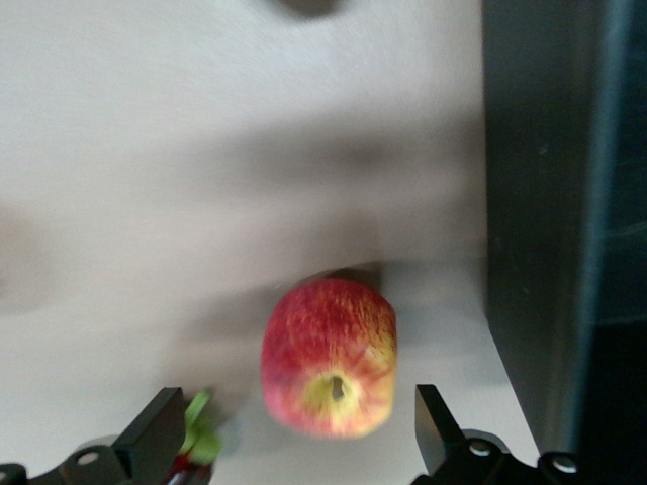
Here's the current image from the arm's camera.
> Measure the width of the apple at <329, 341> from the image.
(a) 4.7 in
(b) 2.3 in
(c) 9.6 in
(b)
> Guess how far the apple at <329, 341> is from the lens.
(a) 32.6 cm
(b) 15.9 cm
(b)
